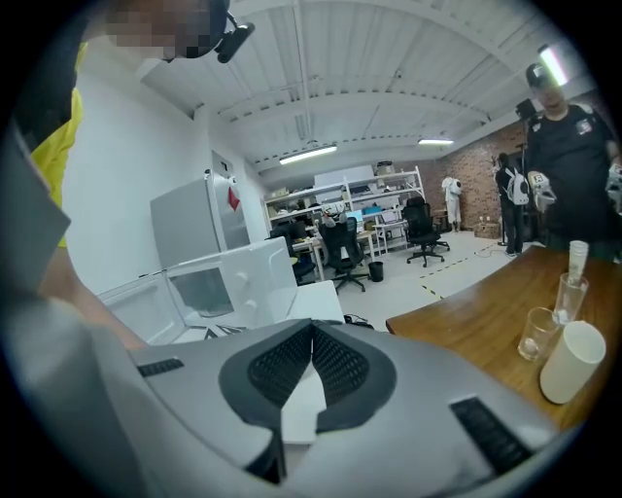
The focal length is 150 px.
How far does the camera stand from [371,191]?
3.550 metres

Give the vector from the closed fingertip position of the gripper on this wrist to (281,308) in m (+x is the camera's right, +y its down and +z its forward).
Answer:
(-0.087, 0.140, 0.326)

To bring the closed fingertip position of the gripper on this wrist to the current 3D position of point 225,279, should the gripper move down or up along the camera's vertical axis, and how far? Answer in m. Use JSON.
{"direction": "down", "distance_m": 0.041}

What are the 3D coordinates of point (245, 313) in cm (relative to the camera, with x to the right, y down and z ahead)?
(-18.4, 18.7, 36.9)

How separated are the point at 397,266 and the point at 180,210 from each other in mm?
3069

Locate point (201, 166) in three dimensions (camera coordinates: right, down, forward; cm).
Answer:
(-122.4, -89.4, 129.1)

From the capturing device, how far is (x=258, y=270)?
344 mm

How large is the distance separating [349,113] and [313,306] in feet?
10.440

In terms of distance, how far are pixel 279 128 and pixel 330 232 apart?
2199mm

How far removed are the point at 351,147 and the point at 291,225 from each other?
253.1 centimetres

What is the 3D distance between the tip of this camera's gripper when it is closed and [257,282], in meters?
0.275

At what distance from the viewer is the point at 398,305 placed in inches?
58.48

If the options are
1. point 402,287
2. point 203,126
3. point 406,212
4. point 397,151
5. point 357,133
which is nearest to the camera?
point 203,126

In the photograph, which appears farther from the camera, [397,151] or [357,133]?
[397,151]

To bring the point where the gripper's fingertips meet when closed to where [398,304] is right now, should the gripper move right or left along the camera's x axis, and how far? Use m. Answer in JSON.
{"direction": "right", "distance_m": 1.031}

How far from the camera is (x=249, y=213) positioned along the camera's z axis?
249.9 centimetres

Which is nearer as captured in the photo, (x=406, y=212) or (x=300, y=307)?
(x=300, y=307)

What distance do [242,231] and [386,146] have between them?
4253 mm

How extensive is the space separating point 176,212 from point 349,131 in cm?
353.7

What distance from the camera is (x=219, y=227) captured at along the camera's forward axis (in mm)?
782

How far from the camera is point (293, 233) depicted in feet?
10.415

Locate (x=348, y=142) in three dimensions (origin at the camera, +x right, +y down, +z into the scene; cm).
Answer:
(94.1, -265.6, 321.4)

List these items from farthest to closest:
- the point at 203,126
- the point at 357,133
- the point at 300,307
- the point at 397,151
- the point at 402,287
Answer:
the point at 397,151 → the point at 357,133 → the point at 402,287 → the point at 203,126 → the point at 300,307

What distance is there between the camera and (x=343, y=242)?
1.974 metres

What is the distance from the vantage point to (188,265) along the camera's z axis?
398 mm

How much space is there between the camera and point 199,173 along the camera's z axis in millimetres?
1300
